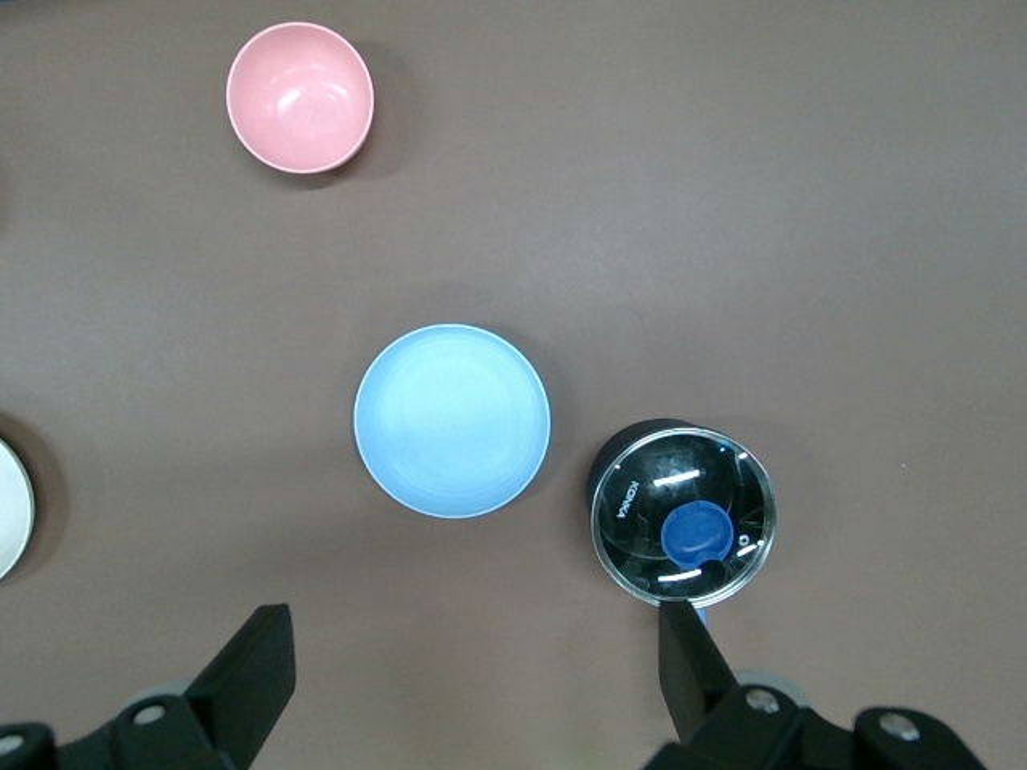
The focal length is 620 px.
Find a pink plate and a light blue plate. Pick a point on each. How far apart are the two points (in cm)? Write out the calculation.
Pink plate: at (297, 95), depth ~ 61.6 cm
Light blue plate: at (451, 413), depth ~ 65.2 cm
Difference across the image ~ 35.2 cm
Depth difference = 65.2 - 61.6 = 3.6 cm
Total distance = sqrt(difference across the image**2 + depth difference**2) = sqrt(35.2**2 + 3.6**2) = 35.4 cm
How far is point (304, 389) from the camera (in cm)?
65.4
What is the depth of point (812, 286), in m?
0.636
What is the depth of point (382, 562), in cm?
67.1
